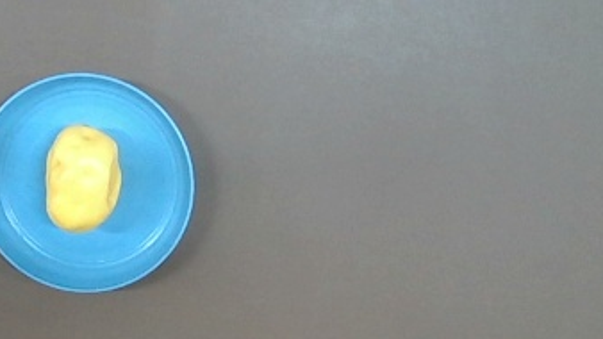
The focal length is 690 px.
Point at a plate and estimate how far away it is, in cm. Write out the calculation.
Location: (107, 257)
Opposite edges: (82, 74), (82, 291)
Apparent size = 291 - 74 = 217 px
Real size ≈ 19.9 cm
Distance = focal length × real size / apparent size = 690 × 19.9 / 217 = 63.3 cm
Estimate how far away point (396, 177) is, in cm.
63.8
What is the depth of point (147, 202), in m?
0.638
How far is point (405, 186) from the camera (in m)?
0.639
